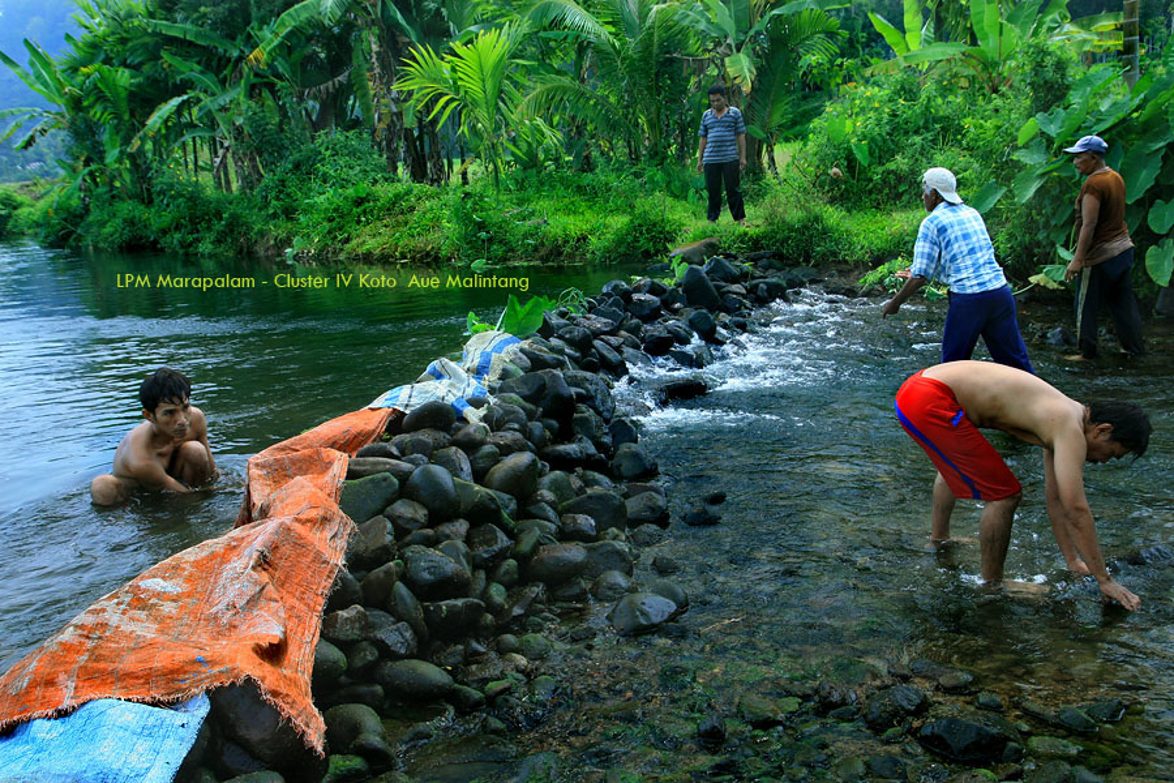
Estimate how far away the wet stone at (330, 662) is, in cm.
327.5
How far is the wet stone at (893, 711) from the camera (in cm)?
315.2
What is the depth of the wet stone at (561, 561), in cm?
436.3
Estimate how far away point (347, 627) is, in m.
3.449
